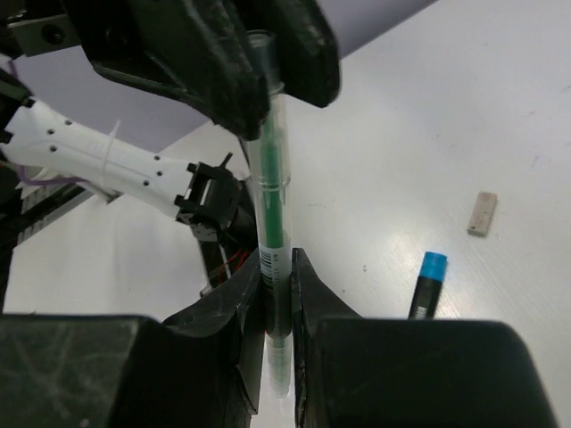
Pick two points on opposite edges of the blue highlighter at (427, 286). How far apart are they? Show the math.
Real size ≈ 2.6 cm
Edges: (417, 284), (440, 290)
Size in the image = sqrt((440 - 417)^2 + (290 - 284)^2) = 24 px
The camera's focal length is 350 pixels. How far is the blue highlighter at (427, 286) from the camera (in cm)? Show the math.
Depth = focal length * real size / size in the image = 350 * 2.6 / 24 = 37.9 cm
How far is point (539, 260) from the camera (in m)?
0.380
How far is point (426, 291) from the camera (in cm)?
39.9
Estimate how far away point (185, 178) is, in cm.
42.8
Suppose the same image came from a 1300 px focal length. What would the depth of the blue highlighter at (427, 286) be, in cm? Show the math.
Depth = focal length * real size / size in the image = 1300 * 2.6 / 24 = 140.8 cm
